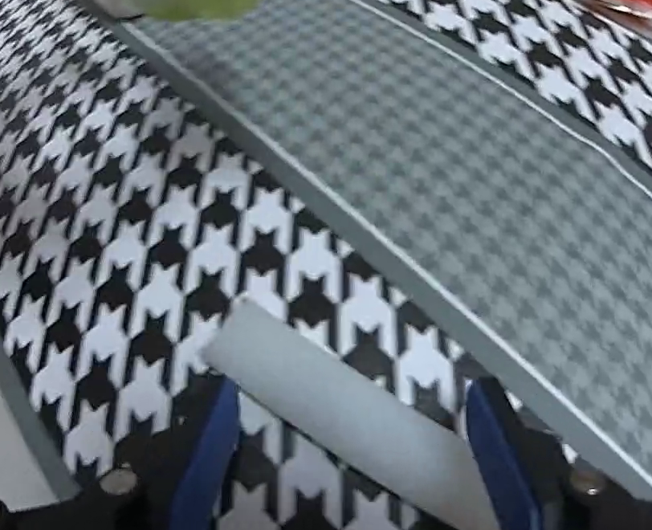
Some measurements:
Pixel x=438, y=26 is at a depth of 23.2 centimetres.
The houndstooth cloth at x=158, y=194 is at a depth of 17.7 centimetres.
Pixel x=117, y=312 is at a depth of 15.2 centimetres.
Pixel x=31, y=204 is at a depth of 17.6 centimetres.
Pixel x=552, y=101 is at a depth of 20.3 centimetres.
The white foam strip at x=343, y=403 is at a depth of 13.3 centimetres.
